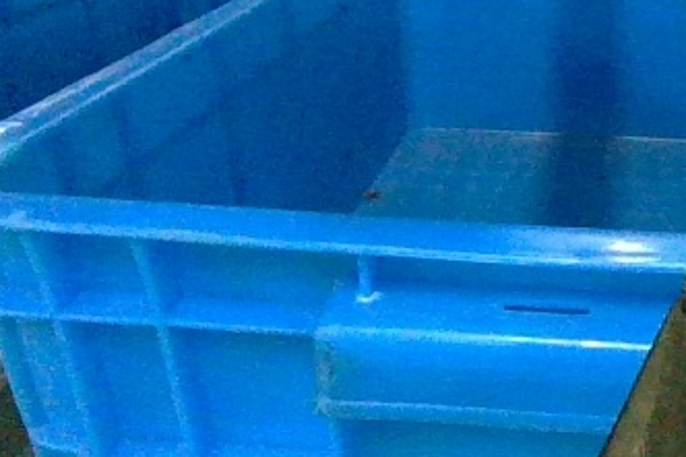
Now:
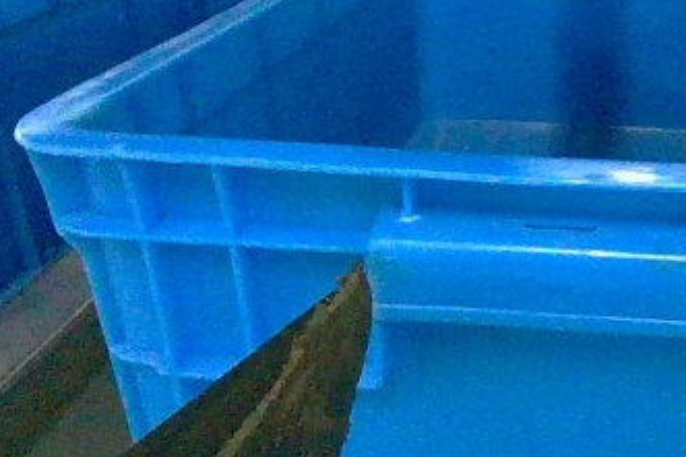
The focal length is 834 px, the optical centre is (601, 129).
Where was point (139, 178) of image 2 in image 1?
[47, 250]
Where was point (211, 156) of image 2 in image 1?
[130, 226]
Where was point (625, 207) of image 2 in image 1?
[622, 285]
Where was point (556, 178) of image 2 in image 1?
[540, 256]
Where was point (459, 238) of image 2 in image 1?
[426, 324]
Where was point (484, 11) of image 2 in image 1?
[474, 14]
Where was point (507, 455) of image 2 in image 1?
out of view
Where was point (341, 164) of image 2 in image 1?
[284, 237]
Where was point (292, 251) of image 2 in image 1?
[231, 331]
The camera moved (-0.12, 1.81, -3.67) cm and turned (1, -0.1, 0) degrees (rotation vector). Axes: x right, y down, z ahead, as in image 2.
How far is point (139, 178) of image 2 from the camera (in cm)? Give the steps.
In image 1: (47, 250)
Lens distortion: small
With the camera's turn undone = (47, 250) rotated by (-1, 0.1, 0) degrees = (48, 265)
Shift in x = 48 - 139 = -91 px
Pixels from centre = 48 - 601 = -553 px
Depth = (focal length · move right - pixels from centre · move ahead) / shift = (834 · (-0.12) - (-553) · (-3.67)) / (-91) = (-100.08 - 2029.51) / (-91) = -2129.59 / (-91) = 23.4 cm
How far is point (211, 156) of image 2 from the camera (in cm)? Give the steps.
In image 1: (130, 226)
Lens distortion: small
With the camera's turn undone = (130, 226) rotated by (-1, 0.1, 0) degrees = (131, 241)
Shift in y = 241 - 156 = 85 px
Pixels from centre = 241 - 129 = 112 px
Depth = (focal length · move down - pixels from centre · move ahead) / shift = (834 · 1.81 - 112 · (-3.67)) / 85 = (1509.54 - (-411.04)) / 85 = 1920.58 / 85 = 22.6 cm
